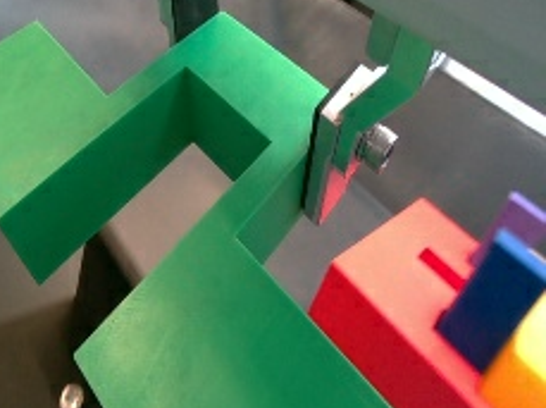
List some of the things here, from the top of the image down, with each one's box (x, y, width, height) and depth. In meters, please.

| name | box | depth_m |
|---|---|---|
| purple block | [472, 191, 74, 76] | 0.304 |
| blue block | [436, 229, 110, 143] | 0.205 |

